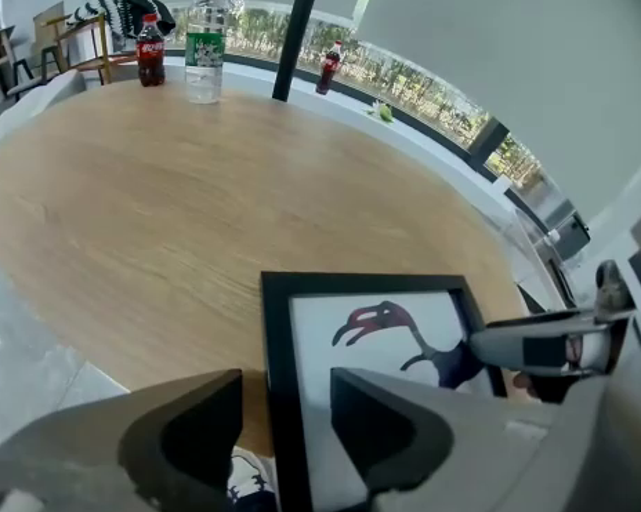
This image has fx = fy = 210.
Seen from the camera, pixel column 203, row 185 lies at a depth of 16.0cm.
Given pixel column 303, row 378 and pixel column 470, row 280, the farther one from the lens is pixel column 470, row 280.
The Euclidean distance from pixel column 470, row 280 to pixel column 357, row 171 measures 19.1cm.
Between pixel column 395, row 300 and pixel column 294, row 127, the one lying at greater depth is pixel column 294, row 127.
